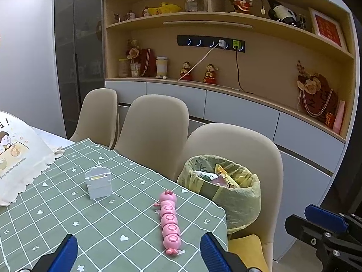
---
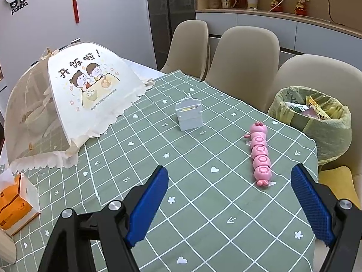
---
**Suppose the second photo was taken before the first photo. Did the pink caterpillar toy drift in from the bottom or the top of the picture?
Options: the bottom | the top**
the top

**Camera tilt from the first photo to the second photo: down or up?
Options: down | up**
down

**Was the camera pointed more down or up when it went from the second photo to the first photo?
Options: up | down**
up

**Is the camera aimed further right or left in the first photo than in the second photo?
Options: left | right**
right

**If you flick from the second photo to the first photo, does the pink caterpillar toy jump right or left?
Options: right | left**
left

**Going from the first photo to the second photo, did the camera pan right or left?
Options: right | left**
left

